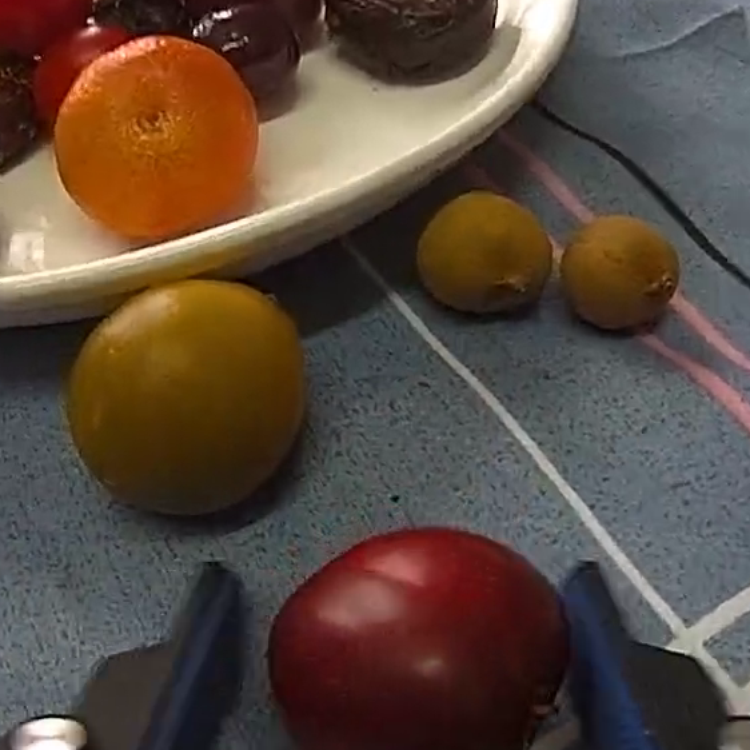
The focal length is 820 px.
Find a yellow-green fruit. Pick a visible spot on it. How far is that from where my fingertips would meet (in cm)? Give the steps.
Where the fingertips would meet: at (396, 594), depth ≈ 13.1 cm
Yellow-green fruit: at (184, 397), depth ≈ 12.1 cm
Forward = object depth − fingertip depth = 12.1 − 13.1 = -1.0 cm
Right of the fingertips ≈ -3.2 cm
Down from the fingertips ≈ -3.2 cm
Straight-line distance = √(forward² + right² + down²) = √((-1.0)² + (-3.2)² + (-3.2)²) = 4.6 cm
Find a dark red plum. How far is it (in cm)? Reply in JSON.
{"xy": [418, 687], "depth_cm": 9.3}
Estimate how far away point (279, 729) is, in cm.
11.7
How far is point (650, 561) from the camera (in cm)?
13.1
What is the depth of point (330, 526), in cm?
13.8
